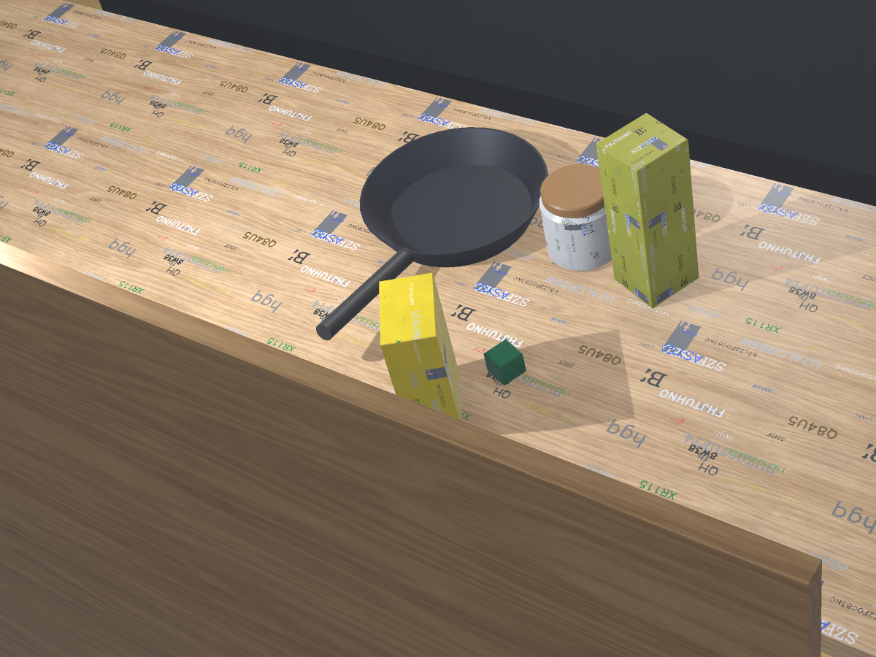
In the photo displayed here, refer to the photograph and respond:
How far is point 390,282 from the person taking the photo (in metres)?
1.514

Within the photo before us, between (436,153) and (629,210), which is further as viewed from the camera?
(436,153)

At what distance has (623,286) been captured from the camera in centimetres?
166.7

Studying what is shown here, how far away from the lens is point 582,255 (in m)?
1.672

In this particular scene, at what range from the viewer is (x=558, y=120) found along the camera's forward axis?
226.6cm

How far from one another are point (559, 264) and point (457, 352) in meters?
0.171

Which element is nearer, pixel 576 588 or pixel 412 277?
pixel 576 588

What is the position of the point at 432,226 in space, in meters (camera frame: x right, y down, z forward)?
(-0.007, -0.129, 1.798)

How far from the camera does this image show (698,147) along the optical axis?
2.132 metres

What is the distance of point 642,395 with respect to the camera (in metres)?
1.549

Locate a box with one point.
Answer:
(418,344)

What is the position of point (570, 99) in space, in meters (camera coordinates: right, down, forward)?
(0.206, -0.357, 2.216)

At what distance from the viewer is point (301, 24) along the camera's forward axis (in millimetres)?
2464

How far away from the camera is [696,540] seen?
86.2 cm

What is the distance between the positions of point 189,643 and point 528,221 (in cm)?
64.1

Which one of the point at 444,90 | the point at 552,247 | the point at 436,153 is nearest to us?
the point at 552,247

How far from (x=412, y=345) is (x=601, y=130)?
2.898 ft

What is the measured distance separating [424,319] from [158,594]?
440mm
